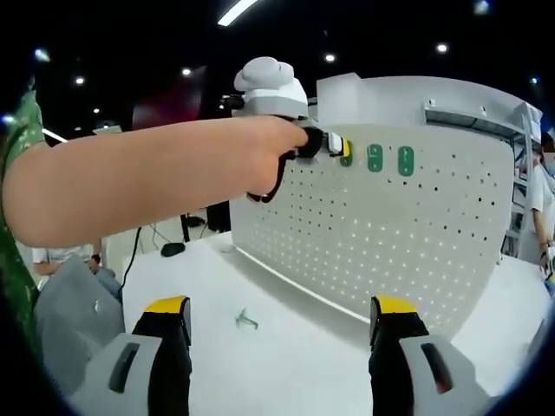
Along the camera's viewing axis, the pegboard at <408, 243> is 23.3 centimetres out.
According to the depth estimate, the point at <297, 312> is 35.2 centimetres from the camera.
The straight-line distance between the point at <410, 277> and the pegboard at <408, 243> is 6.2 centimetres.
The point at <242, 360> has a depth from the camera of 23.0 centimetres.
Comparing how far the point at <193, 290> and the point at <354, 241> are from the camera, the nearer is the point at <354, 241>.
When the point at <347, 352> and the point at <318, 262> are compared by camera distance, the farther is the point at <318, 262>.
